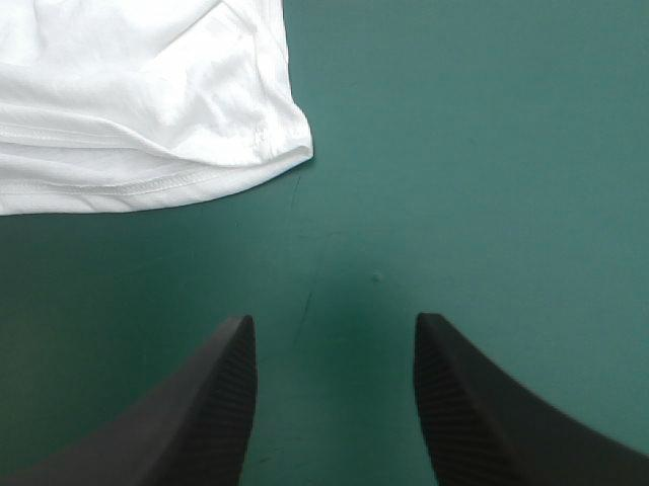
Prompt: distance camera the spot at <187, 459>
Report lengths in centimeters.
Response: 7.1 centimeters

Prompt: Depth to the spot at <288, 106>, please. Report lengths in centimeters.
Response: 26.7 centimeters

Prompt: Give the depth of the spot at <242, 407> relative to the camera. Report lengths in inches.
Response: 4.2 inches

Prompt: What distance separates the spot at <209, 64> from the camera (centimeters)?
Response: 26.8 centimeters

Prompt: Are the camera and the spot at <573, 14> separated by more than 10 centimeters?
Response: yes

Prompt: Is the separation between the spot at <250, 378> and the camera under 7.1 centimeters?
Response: no

